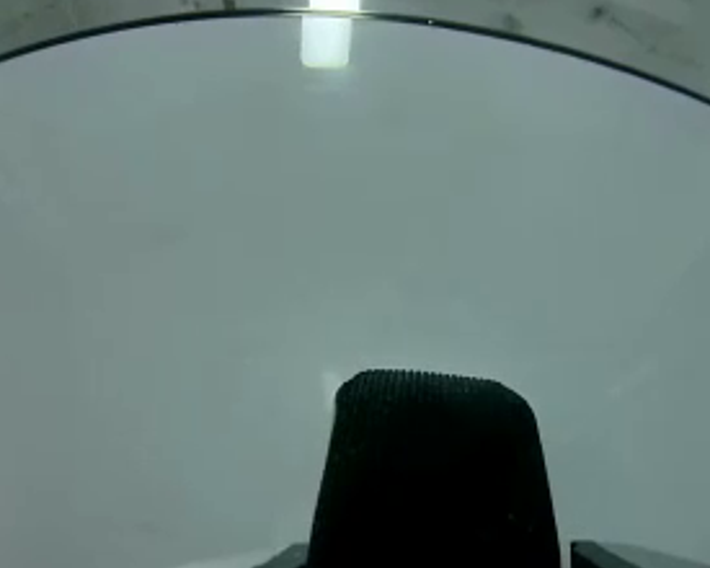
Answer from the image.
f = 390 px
between pixel <592, 246> and pixel <579, 362> which is further from camera
Pixel <592, 246>.
Pixel <592, 246> and pixel <122, 336>: distance? Use mm.
200 mm.
Given 300 mm, is pixel <241, 243> nearer the camera than that?
Yes.
What's the z-distance of pixel <122, 336> from the camera? Use mm.
132 mm.
I'd like the distance from the camera to pixel <556, 383>. Use mm.
120 mm.
Guess how far pixel <210, 349> is from the lens. Use mm.
129 mm.
What's the depth to pixel <256, 262>? Use mm.
152 mm.
